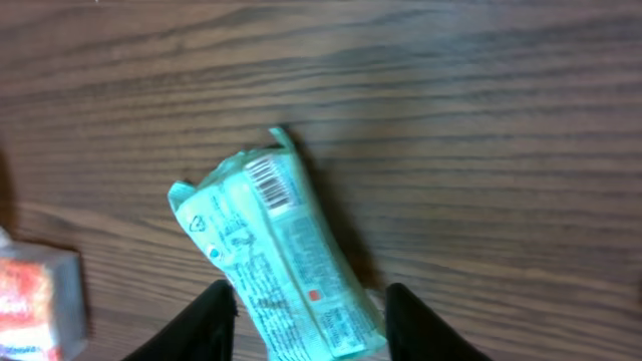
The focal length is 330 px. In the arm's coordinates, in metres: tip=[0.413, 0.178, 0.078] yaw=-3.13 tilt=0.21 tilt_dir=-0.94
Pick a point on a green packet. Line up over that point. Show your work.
Green packet: pixel (317, 316)
Where the gripper would land: (338, 206)
Offset right in the picture ≈ -0.005 m
Offset up in the picture ≈ -0.039 m
Picture right, in the arm's axes = (cos(yaw), sin(yaw)) = (cos(-3.13), sin(-3.13)) = (-1.000, -0.012)
Picture up, in the arm's axes = (-sin(yaw), cos(yaw)) = (0.012, -1.000)
Move = offset right * picture right + offset up * picture up = -0.005 * (-1.000, -0.012) + (-0.039) * (0.012, -1.000) = (0.005, 0.039) m
New position = tip + move = (0.413, 0.178) + (0.005, 0.039) = (0.418, 0.217) m
Distance to move = sqrt(0.005^2 + 0.039^2) = 0.039 m
Already lined up (within 0.02 m)? 0.039 >= 0.02, so no
